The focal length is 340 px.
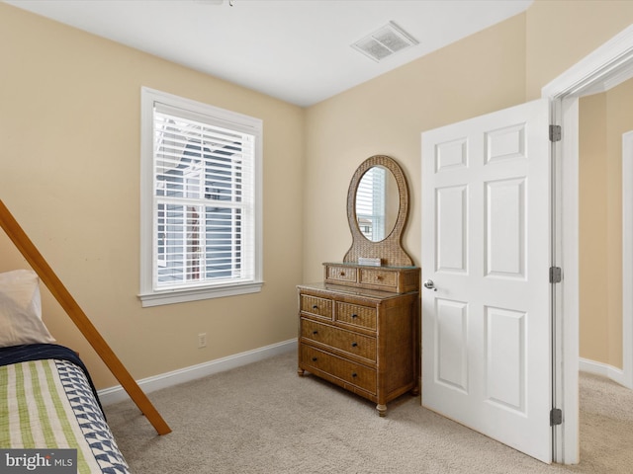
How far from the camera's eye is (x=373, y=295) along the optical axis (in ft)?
8.56

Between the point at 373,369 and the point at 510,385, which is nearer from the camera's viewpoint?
the point at 510,385

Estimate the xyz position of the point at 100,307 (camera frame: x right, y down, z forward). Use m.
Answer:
(-1.65, 0.54, 2.60)

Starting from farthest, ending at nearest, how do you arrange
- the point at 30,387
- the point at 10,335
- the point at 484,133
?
the point at 484,133, the point at 10,335, the point at 30,387

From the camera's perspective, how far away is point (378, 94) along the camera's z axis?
3205mm

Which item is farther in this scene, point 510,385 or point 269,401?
point 269,401

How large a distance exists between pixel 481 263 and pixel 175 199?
2484 millimetres

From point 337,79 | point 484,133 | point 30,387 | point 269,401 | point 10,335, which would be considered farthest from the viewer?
point 337,79

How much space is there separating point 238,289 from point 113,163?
1.56 meters

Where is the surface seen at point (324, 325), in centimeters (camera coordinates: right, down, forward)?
(7, 75, 289)

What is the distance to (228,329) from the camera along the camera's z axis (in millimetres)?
3328

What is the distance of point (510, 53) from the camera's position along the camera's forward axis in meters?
2.37

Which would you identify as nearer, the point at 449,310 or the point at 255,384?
the point at 449,310

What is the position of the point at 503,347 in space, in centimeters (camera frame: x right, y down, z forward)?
(116, 68, 210)

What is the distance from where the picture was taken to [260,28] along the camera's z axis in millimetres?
2459

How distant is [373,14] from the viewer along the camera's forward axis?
2305mm

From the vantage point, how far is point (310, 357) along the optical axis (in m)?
3.04

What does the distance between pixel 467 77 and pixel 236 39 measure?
1.78m

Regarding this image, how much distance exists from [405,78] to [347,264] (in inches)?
68.1

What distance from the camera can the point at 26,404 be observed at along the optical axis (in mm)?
1200

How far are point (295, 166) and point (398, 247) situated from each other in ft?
5.29

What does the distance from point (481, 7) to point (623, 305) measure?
8.67 feet

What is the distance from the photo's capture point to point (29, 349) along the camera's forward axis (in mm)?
1763
